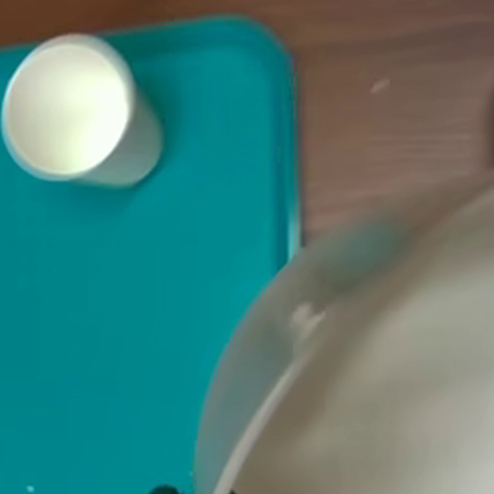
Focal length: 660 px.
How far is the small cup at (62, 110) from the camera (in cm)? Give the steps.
True size: about 8.3 cm
Opposite edges: (3, 110), (151, 110)
Size in the image = 151 - 3 = 148 px
Distance = focal length * true size / size in the image = 660 * 8.3 / 148 = 37.0 cm
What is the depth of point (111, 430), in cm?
43.0
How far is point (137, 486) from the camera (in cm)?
42.2
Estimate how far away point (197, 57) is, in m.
0.420
